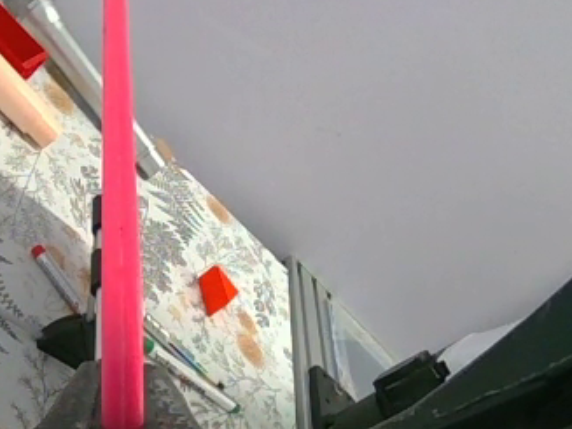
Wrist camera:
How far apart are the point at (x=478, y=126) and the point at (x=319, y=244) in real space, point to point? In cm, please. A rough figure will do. approx. 23 cm
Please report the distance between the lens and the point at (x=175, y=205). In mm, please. approx. 786 mm
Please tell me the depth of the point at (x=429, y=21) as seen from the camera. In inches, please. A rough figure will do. approx. 34 in
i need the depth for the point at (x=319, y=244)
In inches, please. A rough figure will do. approx. 39 in
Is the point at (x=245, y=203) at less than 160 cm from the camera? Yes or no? yes
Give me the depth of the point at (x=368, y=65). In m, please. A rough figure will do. approx. 0.88 m
